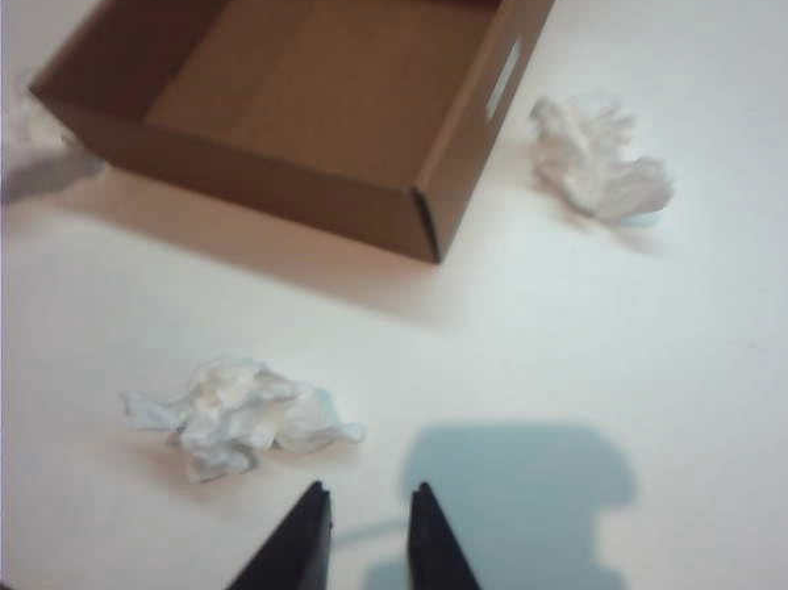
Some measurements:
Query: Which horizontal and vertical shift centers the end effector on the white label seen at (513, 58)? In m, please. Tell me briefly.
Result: 0.045 m to the right and 0.018 m up, roughly.
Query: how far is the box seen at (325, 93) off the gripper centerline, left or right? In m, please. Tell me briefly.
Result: Should be 0.055 m to the left.
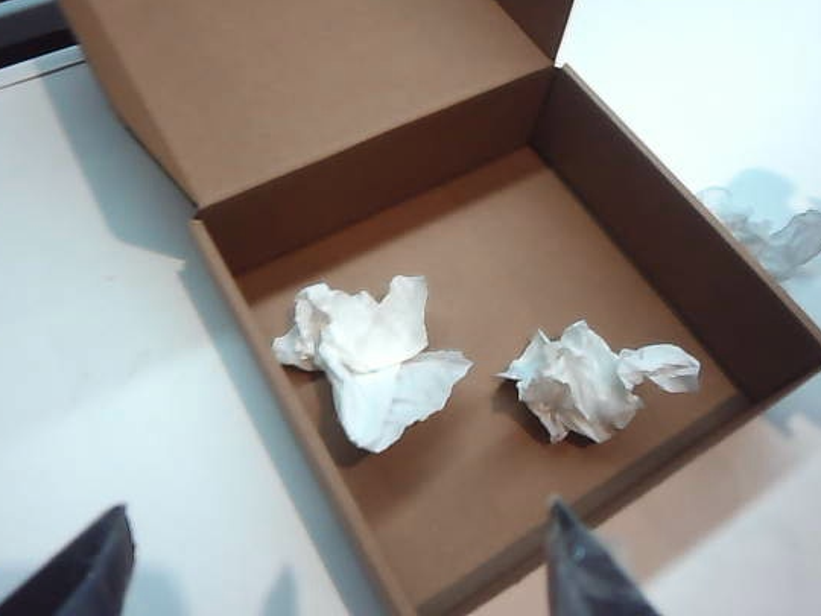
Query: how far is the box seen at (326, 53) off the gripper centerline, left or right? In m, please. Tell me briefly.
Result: Should be 0.033 m to the left.
